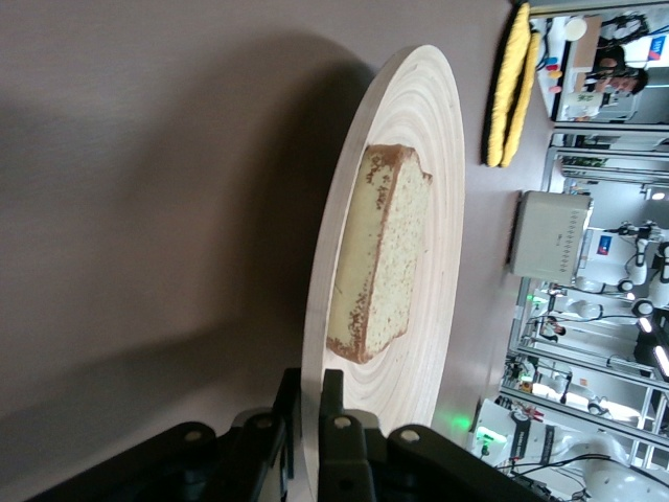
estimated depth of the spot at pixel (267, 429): 12 centimetres
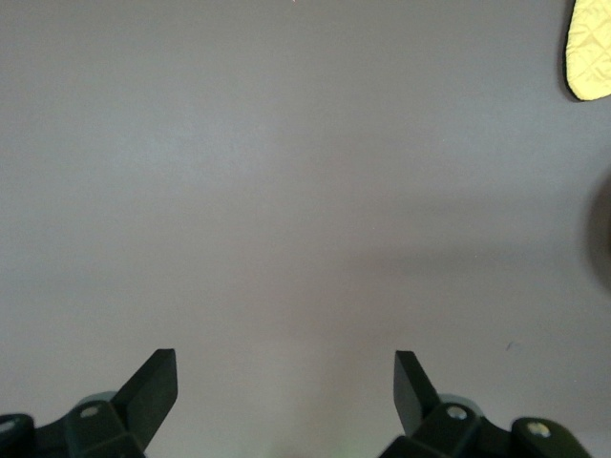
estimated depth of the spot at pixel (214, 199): 62 centimetres
